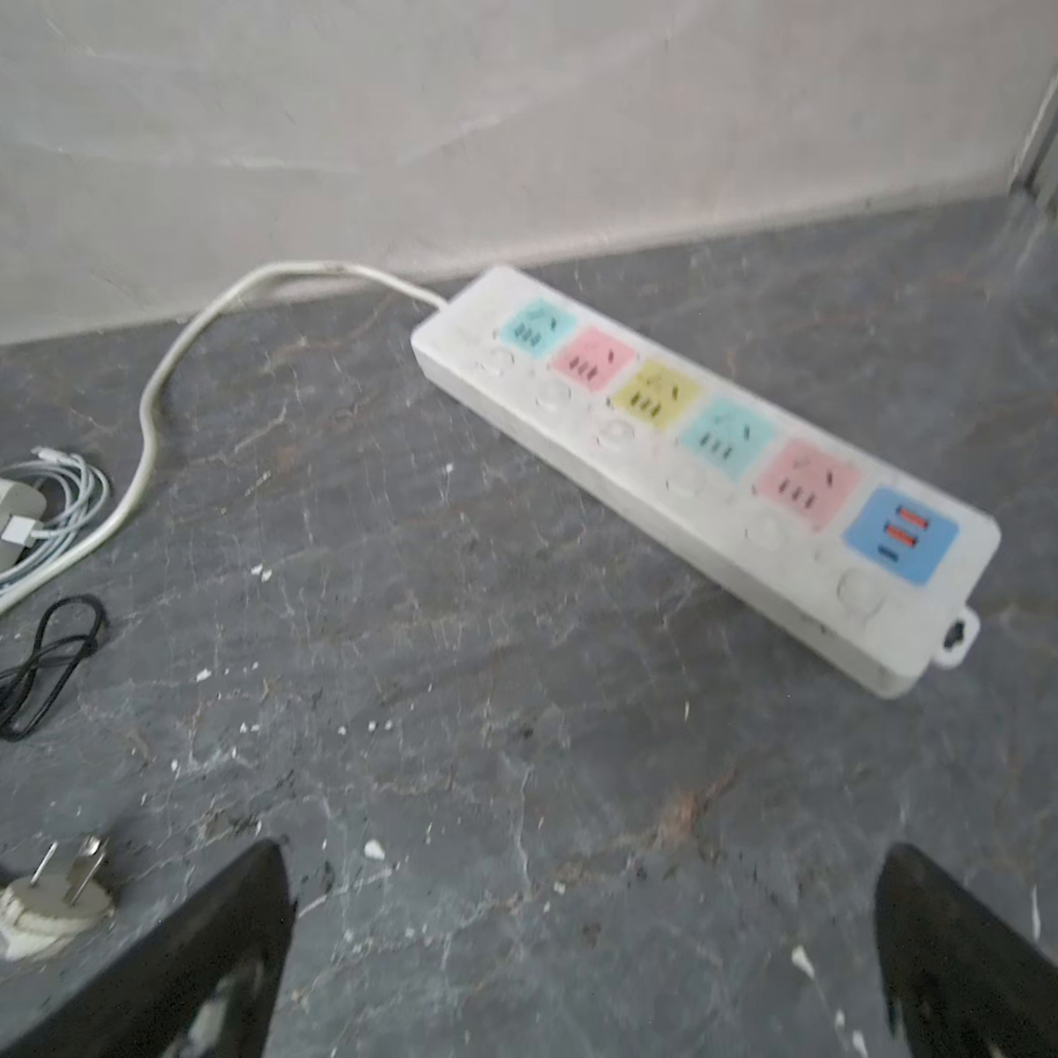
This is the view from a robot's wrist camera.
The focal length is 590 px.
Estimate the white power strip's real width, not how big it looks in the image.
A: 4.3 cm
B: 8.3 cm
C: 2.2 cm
B: 8.3 cm
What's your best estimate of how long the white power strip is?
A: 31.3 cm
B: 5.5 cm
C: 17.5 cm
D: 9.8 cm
A: 31.3 cm
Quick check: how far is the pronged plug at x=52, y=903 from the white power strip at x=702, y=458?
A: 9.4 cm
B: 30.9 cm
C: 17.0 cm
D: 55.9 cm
B: 30.9 cm
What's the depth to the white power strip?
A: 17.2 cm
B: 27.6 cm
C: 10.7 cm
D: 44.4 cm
B: 27.6 cm
